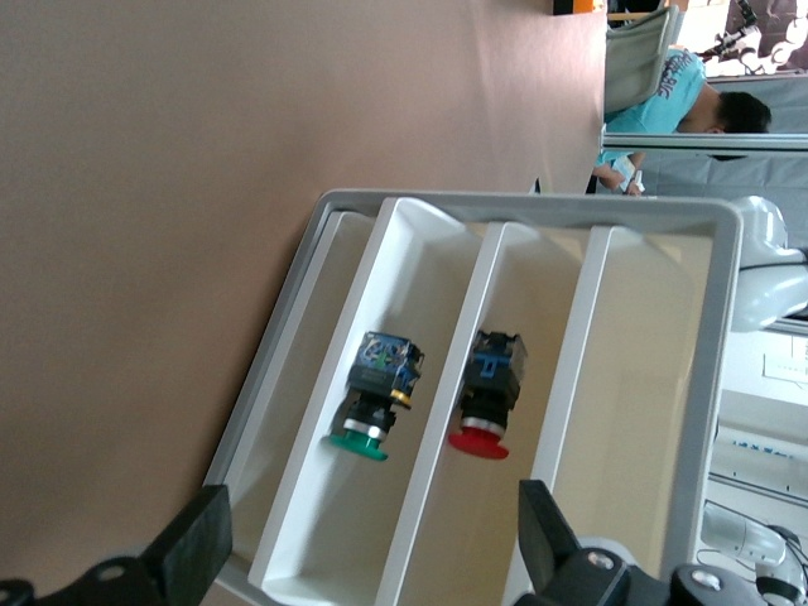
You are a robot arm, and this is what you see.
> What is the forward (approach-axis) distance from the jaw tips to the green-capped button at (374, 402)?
About 14.5 cm.
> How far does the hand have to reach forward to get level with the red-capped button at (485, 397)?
About 14.3 cm.
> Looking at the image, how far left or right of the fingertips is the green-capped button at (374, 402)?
Left 1.1 cm.
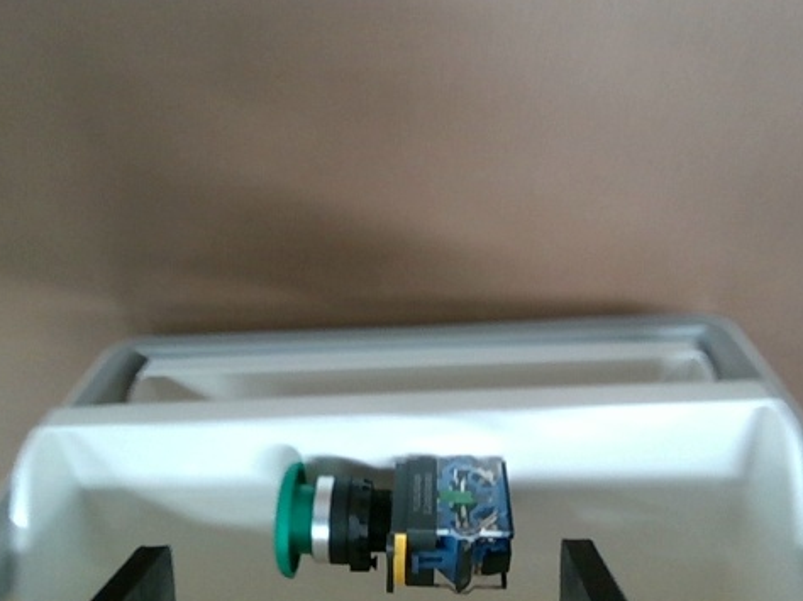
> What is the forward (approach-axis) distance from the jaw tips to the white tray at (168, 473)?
About 7.0 cm.
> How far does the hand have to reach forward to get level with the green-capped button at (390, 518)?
About 4.9 cm.
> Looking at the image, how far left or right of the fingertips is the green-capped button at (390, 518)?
Right 0.3 cm.
